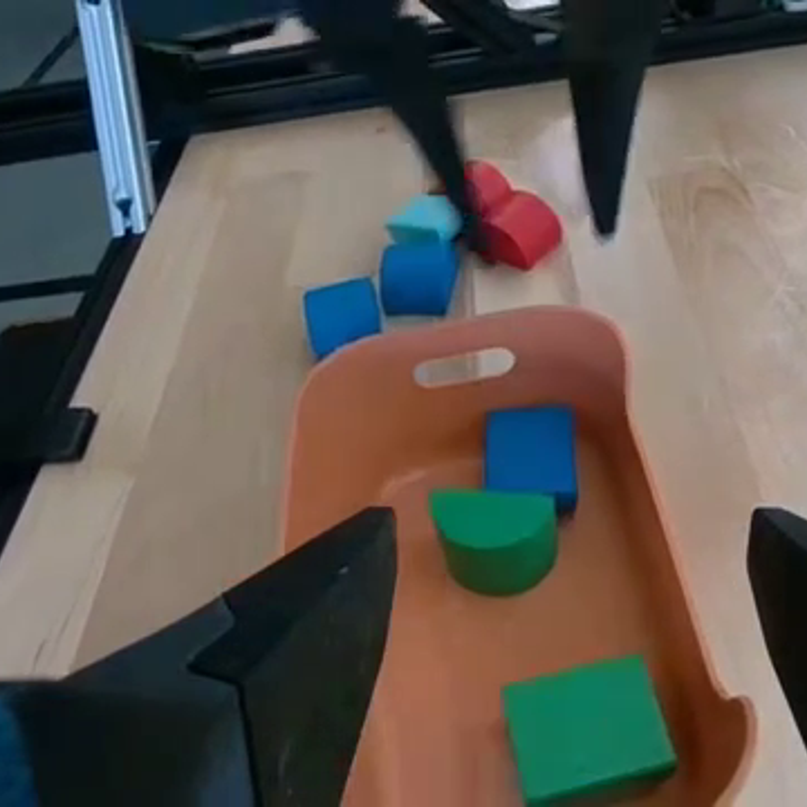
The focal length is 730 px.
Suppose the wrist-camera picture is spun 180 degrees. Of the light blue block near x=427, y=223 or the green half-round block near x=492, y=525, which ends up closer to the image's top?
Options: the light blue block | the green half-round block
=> the green half-round block
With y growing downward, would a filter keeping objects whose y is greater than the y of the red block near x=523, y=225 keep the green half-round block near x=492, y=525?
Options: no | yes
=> yes
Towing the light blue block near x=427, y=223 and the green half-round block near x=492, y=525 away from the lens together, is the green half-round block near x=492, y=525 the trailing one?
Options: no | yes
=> yes
